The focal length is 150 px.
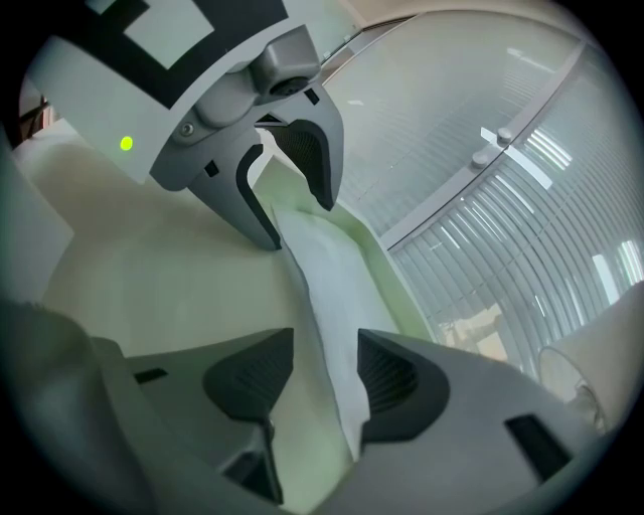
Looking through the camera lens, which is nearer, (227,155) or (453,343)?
(227,155)

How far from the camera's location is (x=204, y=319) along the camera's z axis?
0.262 feet

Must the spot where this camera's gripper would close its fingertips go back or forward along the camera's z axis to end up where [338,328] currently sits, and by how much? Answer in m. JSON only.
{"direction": "forward", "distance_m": 0.039}

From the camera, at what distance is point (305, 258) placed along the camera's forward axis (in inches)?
6.78

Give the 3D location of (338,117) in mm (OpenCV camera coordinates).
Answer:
(11, -97, 83)

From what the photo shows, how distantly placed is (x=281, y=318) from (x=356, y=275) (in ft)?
0.46

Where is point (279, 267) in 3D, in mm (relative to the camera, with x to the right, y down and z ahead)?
(-42, 10, 144)

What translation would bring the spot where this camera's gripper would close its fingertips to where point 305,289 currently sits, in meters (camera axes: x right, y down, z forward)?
(-0.010, -0.021, 0.042)

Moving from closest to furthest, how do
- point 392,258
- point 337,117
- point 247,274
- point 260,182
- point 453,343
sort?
point 337,117
point 247,274
point 260,182
point 453,343
point 392,258

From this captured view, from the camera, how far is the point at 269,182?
164mm

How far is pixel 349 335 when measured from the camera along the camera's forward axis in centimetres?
14.8

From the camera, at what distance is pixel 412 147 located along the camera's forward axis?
288 mm

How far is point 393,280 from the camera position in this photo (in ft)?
0.72

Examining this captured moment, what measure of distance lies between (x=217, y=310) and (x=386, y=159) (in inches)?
17.52

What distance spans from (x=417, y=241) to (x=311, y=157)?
10.33 inches

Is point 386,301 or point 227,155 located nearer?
point 227,155

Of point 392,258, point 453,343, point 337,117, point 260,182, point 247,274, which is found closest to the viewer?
point 337,117

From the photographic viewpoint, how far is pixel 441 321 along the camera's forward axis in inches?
8.66

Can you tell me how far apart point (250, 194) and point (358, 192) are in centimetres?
35.1

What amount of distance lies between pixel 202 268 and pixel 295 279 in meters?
0.08

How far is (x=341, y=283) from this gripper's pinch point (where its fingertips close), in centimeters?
9.0

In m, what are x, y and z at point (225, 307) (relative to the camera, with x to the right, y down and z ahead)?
(-0.068, 0.036, 0.094)

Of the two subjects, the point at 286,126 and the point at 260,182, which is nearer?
the point at 286,126

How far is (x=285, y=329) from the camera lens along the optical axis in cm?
10.9

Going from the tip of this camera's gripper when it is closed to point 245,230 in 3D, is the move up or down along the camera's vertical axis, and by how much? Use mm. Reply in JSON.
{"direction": "up", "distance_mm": 72}

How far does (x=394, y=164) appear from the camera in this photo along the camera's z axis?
0.32m

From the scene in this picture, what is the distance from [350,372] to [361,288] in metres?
0.12
